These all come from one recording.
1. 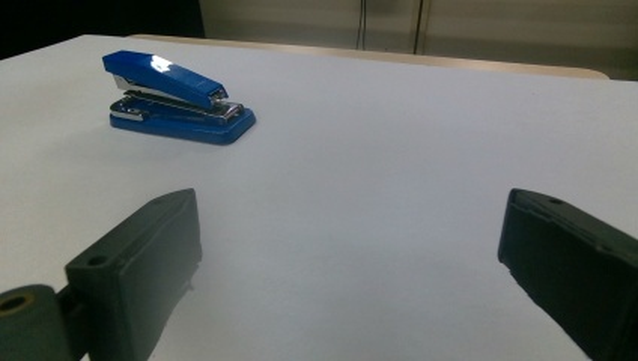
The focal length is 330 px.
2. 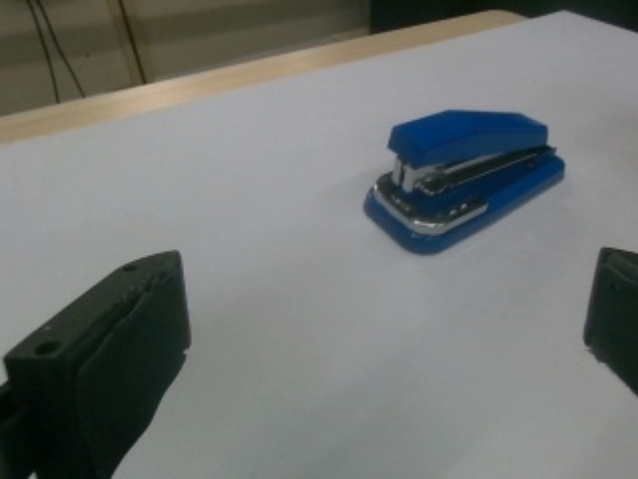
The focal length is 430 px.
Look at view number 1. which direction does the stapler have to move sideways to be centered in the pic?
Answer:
right
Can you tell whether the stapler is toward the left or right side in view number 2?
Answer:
right
